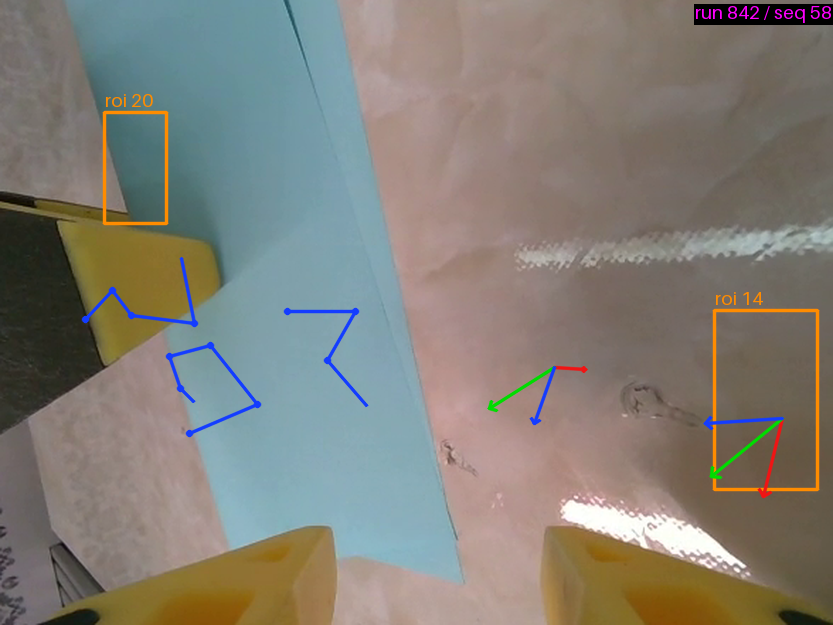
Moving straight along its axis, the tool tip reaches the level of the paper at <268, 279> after 11cm.
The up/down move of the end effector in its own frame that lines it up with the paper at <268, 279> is 1cm up.
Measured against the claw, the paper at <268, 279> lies left.
